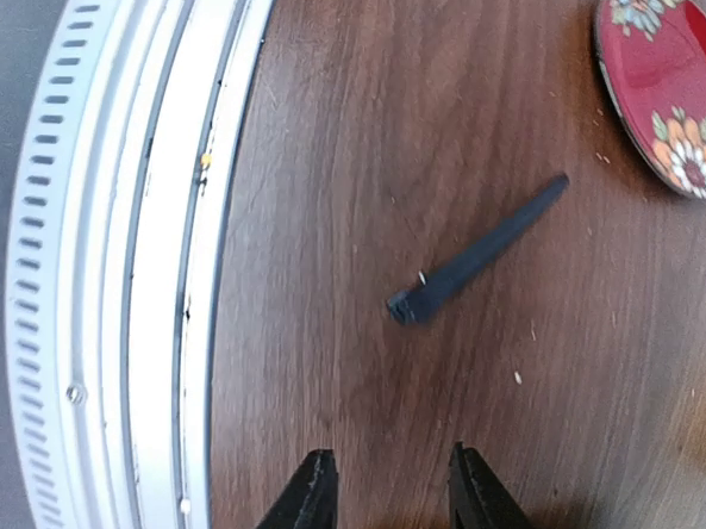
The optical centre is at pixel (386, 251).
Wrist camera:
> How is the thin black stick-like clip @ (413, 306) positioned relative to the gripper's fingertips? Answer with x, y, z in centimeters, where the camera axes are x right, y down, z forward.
(1.0, -3.0, 8.9)
